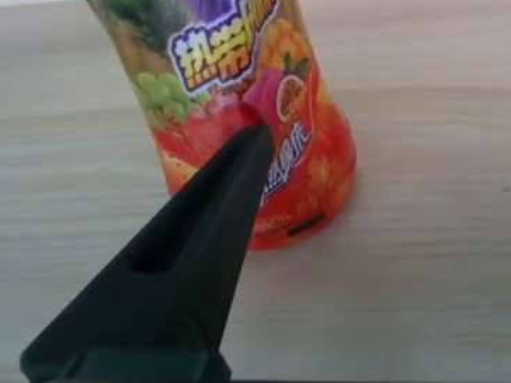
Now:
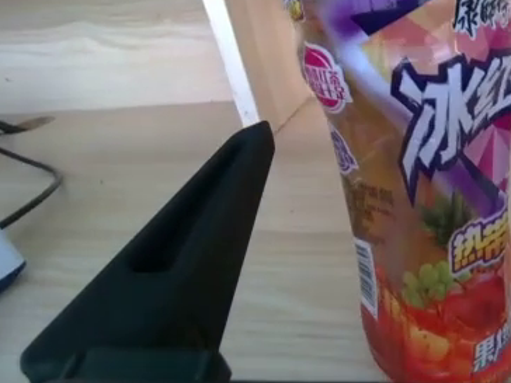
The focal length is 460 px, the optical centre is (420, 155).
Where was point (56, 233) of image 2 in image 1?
out of view
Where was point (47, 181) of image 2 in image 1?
out of view
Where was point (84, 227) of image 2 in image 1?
out of view
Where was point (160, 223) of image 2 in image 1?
on the gripper
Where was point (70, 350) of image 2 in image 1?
on the gripper
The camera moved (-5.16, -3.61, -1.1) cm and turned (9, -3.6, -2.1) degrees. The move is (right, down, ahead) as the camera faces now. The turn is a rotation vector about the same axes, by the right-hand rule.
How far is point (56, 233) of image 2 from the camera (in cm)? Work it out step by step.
In image 1: out of view, so can't triangulate
Depth ≈ 29.2 cm
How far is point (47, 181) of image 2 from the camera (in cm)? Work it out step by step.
In image 1: out of view, so can't triangulate
Depth ≈ 36.1 cm
